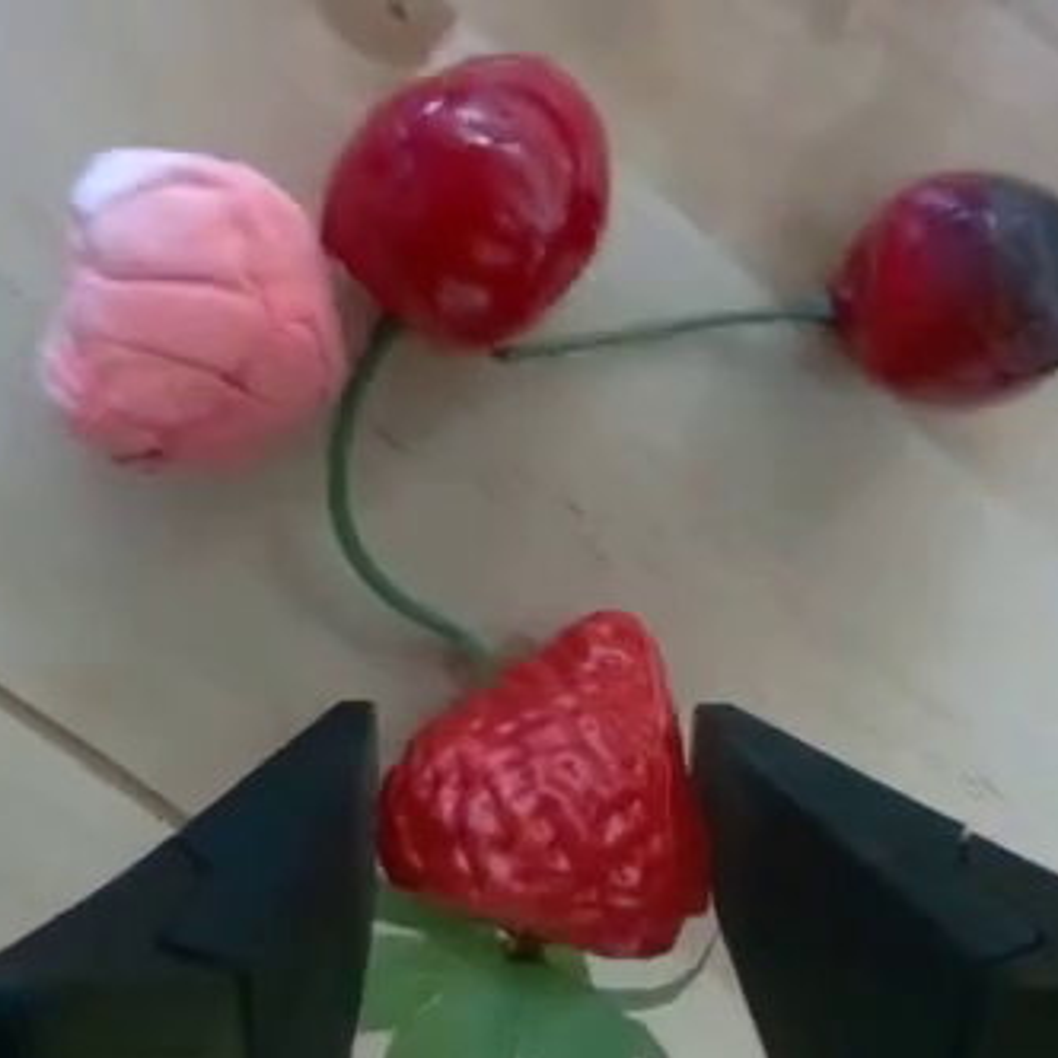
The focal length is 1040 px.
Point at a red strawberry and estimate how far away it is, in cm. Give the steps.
Position in the image: (543, 833)
Edge pixels: (501, 676), (566, 942)
Size in pixels = sqrt((566 - 501)^2 + (942 - 676)^2) = 274 px
Actual size: about 2.6 cm
Depth = focal length * actual size / size in pixels = 1040 * 2.6 / 274 = 9.9 cm
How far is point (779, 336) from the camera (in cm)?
10.7
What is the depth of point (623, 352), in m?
0.107
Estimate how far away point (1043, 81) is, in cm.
10.1
